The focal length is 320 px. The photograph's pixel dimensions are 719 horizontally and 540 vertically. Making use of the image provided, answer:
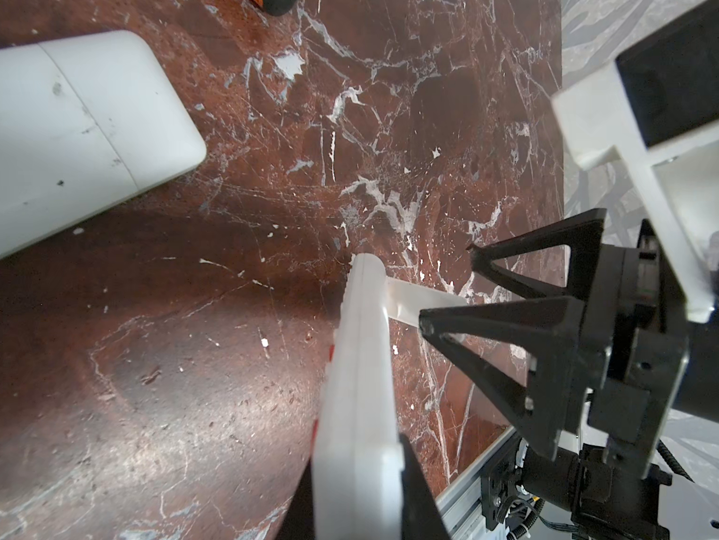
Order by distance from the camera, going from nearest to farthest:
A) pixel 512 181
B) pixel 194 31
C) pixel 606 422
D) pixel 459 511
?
pixel 606 422 < pixel 194 31 < pixel 459 511 < pixel 512 181

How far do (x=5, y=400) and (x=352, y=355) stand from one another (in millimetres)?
136

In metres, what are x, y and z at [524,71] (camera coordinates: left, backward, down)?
(-0.234, -0.450, -0.262)

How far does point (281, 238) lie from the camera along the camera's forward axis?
19.4 cm

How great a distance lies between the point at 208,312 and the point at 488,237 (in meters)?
0.319

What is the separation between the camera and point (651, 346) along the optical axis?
0.104 meters

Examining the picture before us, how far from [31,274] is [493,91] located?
0.440 m

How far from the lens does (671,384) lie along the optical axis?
104 mm

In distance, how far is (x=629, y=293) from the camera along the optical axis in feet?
0.404

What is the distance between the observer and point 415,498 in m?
0.068

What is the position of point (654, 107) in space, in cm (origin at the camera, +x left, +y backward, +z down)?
(-9.3, -9.9, -4.8)

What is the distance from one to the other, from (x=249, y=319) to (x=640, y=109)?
0.614ft

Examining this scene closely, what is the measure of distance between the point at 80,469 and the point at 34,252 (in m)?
0.085

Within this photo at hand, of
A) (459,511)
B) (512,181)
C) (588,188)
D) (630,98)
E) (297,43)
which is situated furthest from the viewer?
(588,188)

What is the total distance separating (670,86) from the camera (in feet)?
0.314

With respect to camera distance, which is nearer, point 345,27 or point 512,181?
point 345,27

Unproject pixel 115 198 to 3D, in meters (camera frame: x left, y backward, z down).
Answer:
(0.098, -0.129, -0.027)

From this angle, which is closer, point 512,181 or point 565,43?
point 512,181

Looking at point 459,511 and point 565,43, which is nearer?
point 459,511

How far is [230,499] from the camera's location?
0.173 metres

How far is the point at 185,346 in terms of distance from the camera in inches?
6.24

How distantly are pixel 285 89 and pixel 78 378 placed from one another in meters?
0.173

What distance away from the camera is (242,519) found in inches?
7.01
